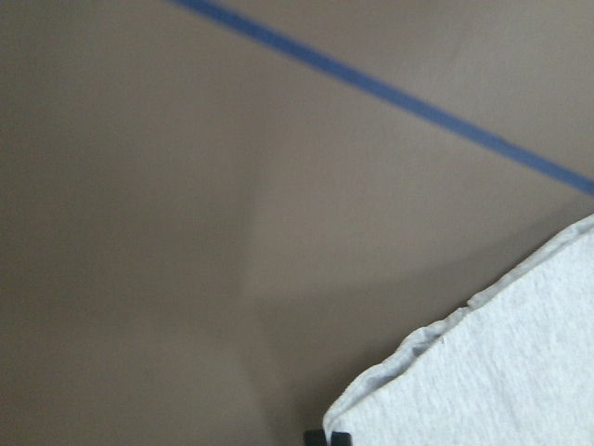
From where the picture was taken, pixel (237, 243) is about 19.8 cm away.
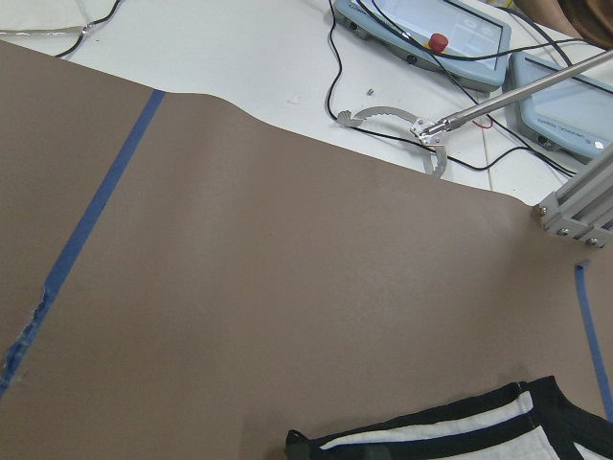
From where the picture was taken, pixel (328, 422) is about 26.9 cm away.
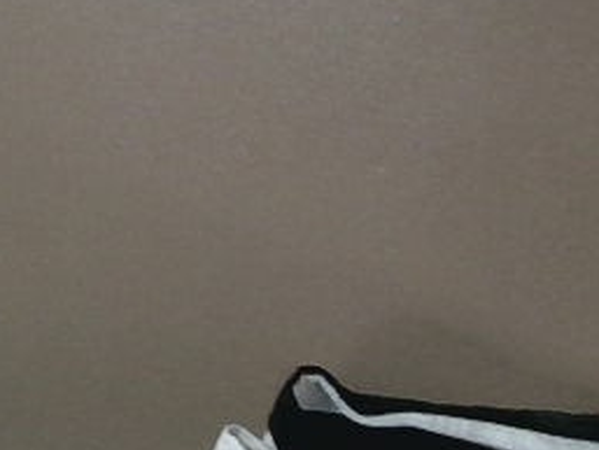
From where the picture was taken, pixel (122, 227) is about 29.6 cm away.
